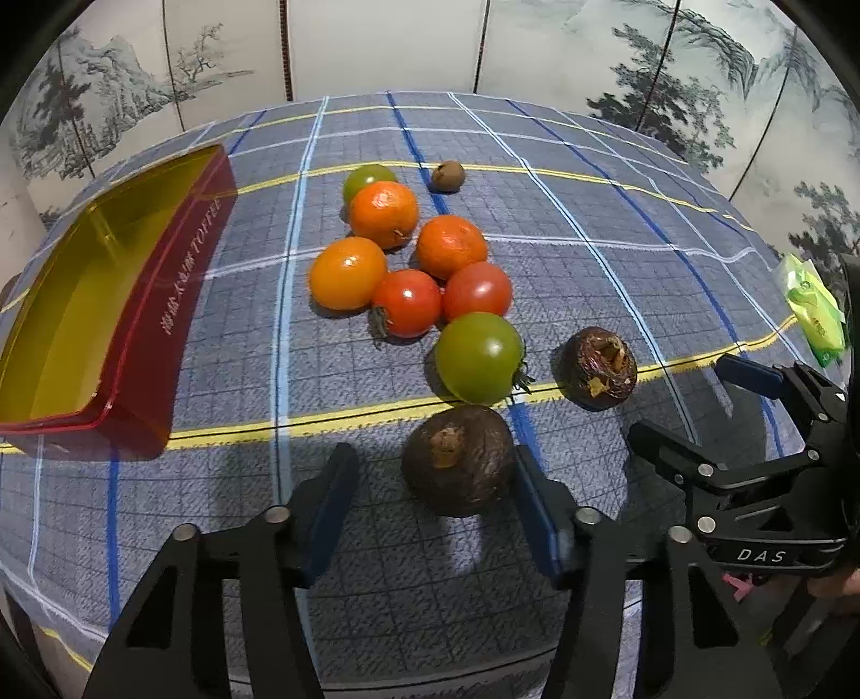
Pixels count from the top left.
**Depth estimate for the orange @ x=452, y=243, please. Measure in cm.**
The depth is 15.5 centimeters.

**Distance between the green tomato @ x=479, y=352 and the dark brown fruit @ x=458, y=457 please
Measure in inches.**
Best guess: 1.5 inches.

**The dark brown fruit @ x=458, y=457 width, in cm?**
About 3.9 centimeters across.

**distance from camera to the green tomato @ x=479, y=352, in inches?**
Depth: 4.6 inches.

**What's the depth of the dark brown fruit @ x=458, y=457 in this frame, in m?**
0.103 meters or so.

